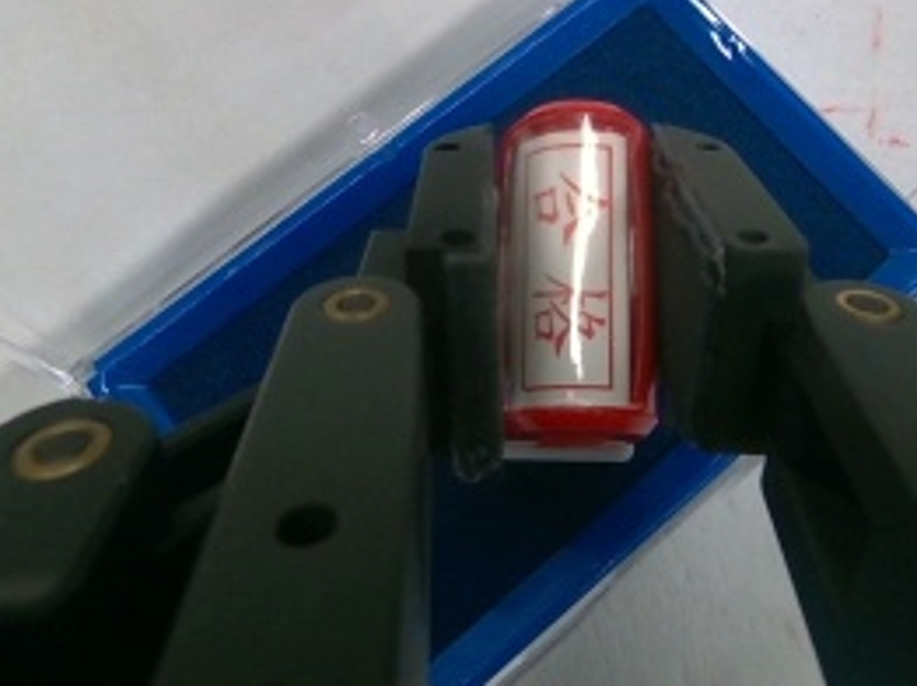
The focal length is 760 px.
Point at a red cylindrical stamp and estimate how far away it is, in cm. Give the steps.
Position in the image: (575, 148)
Edge pixels: (572, 102), (581, 456)
Size in the image = sqrt((581 - 572)^2 + (456 - 102)^2) = 354 px
Physical size: about 5.0 cm
Distance from the camera = focal length * physical size / size in the image = 760 * 5.0 / 354 = 10.7 cm
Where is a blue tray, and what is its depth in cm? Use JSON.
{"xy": [537, 530], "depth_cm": 12.5}
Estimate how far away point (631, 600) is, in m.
0.136
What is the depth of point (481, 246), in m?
0.087
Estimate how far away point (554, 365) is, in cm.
10.0
